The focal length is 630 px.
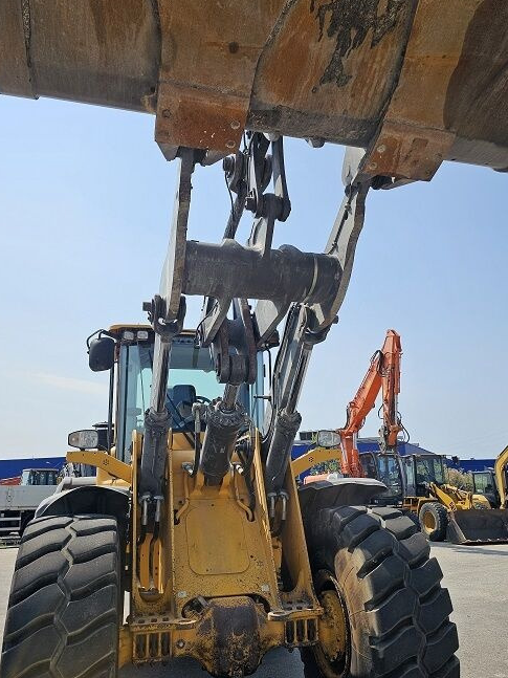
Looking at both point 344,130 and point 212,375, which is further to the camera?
point 212,375

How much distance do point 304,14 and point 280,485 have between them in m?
2.88

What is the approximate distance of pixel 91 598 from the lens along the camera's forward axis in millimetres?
2916

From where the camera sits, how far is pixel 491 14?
2.15 metres

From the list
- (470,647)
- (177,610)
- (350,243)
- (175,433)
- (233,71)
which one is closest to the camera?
(233,71)

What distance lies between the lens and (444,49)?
2.25 metres

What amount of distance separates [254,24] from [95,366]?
11.3 feet

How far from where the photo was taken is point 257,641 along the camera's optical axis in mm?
3379

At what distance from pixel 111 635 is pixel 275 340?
7.26ft

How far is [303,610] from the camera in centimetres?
356

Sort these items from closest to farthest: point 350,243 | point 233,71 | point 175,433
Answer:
1. point 233,71
2. point 350,243
3. point 175,433

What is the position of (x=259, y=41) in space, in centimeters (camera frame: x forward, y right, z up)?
(211, 2, 98)

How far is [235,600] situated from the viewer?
11.5 ft

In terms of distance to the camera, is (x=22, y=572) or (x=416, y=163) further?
(x=22, y=572)

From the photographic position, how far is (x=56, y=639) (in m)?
2.80

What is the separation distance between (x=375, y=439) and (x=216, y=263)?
65095 millimetres

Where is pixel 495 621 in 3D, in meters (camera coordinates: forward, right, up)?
(7.00, 2.76, -3.23)

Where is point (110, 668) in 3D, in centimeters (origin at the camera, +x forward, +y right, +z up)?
(282, -65, -149)

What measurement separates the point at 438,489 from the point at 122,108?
57.0ft

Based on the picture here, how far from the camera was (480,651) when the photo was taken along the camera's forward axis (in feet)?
18.8

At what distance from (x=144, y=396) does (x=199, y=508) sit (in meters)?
1.29

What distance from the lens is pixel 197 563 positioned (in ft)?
12.4

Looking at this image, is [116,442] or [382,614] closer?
[382,614]
